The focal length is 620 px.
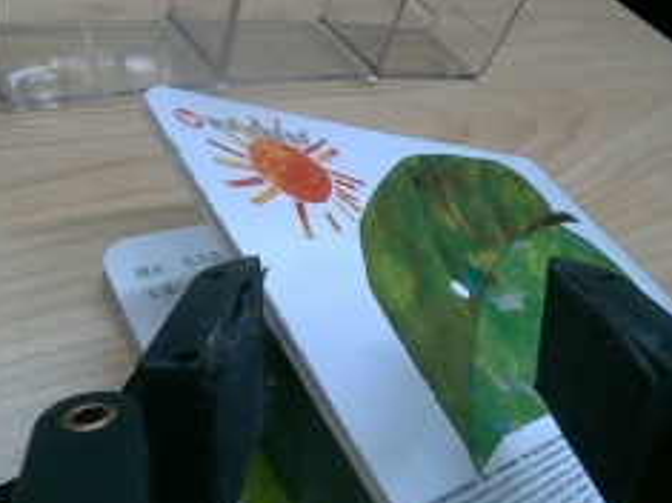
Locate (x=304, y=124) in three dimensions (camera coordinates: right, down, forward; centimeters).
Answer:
(-0.9, -3.7, 18.4)

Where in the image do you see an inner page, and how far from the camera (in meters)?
(167, 272), 0.173 meters

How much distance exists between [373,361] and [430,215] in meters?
0.08

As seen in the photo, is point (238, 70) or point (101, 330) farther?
point (238, 70)

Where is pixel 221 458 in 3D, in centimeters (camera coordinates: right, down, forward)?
(-1.3, 2.5, 7.3)

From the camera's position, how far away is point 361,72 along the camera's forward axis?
286 millimetres

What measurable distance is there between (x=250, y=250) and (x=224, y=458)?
0.05 meters

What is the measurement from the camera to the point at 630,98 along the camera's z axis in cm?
40.0

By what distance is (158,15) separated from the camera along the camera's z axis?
274 mm

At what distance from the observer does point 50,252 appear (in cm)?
17.0

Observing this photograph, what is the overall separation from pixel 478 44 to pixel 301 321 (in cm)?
26.1

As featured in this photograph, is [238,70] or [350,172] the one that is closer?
[350,172]

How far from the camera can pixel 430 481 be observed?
0.306 feet

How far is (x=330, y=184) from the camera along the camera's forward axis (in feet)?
0.55

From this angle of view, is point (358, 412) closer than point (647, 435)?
No

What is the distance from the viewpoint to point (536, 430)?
132 millimetres

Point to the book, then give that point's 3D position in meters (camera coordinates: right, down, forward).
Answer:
[424,358], at (0.018, 0.021, 0.122)

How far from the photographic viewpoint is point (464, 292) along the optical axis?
16.0 centimetres

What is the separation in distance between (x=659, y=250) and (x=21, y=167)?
10.23 inches
